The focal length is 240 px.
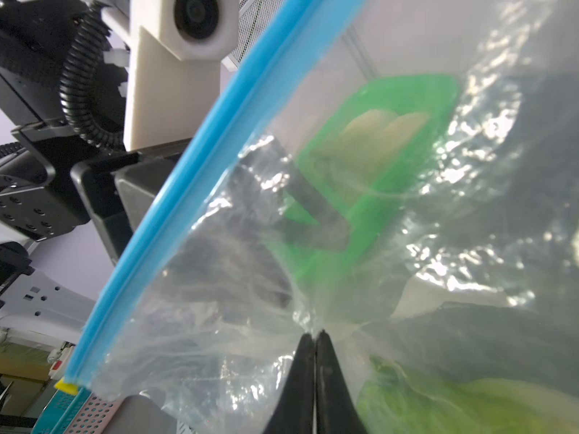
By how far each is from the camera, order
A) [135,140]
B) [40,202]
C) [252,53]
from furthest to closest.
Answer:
[40,202] > [135,140] > [252,53]

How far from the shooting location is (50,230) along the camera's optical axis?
193mm

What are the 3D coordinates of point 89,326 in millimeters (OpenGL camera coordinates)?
(-71, -37, -96)

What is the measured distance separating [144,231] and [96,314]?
38 mm

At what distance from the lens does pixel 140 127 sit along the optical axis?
0.373 ft

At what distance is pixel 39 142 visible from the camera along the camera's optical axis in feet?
0.49

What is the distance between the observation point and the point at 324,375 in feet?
0.24

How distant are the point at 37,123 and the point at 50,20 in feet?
0.16

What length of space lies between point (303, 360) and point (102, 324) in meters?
0.07

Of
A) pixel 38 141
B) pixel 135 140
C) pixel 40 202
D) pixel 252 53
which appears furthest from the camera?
pixel 40 202

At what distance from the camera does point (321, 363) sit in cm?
7.9

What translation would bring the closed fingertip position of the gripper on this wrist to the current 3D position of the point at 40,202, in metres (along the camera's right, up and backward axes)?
(-0.170, 0.057, -0.078)

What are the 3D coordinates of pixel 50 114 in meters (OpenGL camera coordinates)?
(-0.130, 0.052, -0.146)

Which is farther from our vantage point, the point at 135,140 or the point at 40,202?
the point at 40,202

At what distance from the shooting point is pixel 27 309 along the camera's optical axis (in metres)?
0.36

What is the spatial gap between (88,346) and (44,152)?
114 mm

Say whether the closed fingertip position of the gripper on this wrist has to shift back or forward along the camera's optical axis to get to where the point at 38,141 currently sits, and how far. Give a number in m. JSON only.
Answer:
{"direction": "forward", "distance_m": 0.054}

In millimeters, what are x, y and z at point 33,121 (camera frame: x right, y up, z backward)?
(-139, 49, -147)

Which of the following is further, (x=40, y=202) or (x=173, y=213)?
(x=40, y=202)

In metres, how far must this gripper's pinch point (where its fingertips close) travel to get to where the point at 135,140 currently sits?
0.11

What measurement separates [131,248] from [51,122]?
12.4 centimetres

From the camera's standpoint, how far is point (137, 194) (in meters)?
0.10

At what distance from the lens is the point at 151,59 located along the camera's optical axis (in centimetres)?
10.1

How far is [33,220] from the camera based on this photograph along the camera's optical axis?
186 mm

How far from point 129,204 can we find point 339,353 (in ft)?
0.58

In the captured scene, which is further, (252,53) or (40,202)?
(40,202)
